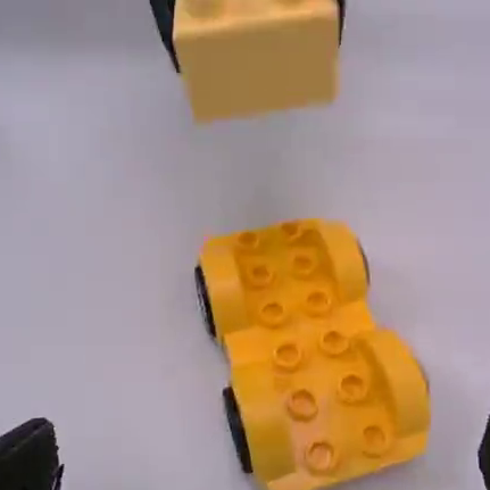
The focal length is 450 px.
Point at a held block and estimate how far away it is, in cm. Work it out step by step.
Location: (259, 67)
Edge pixels: (179, 60), (337, 60)
Apparent span = 337 − 179 = 158 px
Physical span ≈ 3.1 cm
Depth = focal length × physical span ÷ apparent span = 450 × 3.1 ÷ 158 = 8.8 cm
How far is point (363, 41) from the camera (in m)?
0.291
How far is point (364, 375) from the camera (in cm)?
13.6
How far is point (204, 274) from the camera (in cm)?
15.2
